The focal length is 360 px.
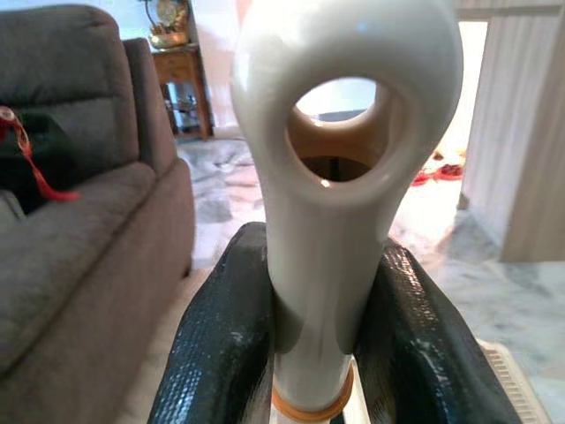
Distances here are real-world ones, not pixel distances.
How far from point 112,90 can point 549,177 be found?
1.257 metres

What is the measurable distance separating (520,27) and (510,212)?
0.560 meters

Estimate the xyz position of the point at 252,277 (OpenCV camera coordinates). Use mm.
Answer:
(-6, 13, 68)

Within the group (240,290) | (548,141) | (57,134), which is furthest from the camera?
(548,141)

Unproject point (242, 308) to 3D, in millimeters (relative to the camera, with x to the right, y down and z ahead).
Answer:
(-8, 17, 62)

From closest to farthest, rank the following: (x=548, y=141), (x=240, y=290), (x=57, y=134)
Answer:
(x=240, y=290), (x=57, y=134), (x=548, y=141)

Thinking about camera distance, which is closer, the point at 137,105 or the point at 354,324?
the point at 354,324

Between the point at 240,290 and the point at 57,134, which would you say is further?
the point at 57,134

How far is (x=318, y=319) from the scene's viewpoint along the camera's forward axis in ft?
0.223

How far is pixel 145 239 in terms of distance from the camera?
878 millimetres

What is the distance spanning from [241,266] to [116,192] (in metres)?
0.848

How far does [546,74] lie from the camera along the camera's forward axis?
0.961 m

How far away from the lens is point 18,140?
28.51 inches

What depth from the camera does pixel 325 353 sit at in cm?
7.7

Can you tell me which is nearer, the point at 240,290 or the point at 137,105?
the point at 240,290

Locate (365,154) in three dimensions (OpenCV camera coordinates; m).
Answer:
(0.014, -0.010, 0.062)

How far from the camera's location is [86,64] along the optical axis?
85.3 cm

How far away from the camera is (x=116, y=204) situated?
80.9 cm

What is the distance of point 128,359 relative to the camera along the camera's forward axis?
82.4 cm

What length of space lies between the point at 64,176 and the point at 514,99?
1292 mm

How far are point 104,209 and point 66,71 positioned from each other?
35.1 centimetres

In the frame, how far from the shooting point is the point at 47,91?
852 mm

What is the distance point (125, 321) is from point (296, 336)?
0.858 meters
